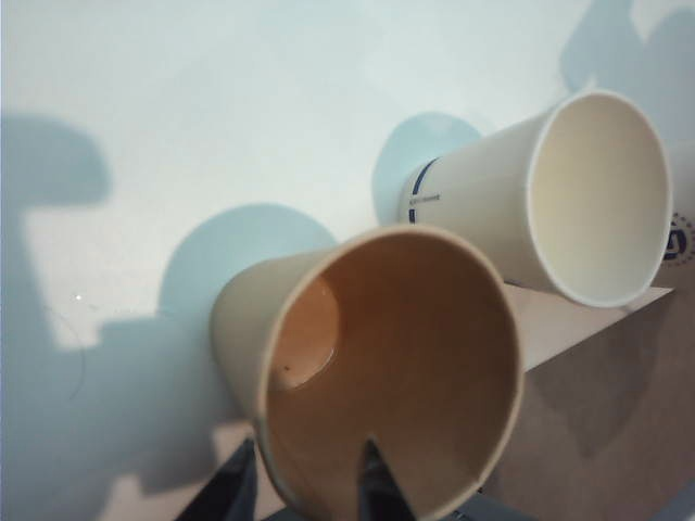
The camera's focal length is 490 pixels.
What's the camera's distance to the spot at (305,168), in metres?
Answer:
0.202 m
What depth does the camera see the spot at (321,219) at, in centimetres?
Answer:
20.7 cm
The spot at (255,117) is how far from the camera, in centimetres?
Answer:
19.1 cm
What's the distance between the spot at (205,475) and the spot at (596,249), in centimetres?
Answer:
17.3 cm
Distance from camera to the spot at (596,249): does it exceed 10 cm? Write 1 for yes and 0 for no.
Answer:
1
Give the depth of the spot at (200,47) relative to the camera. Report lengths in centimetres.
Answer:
18.0 cm
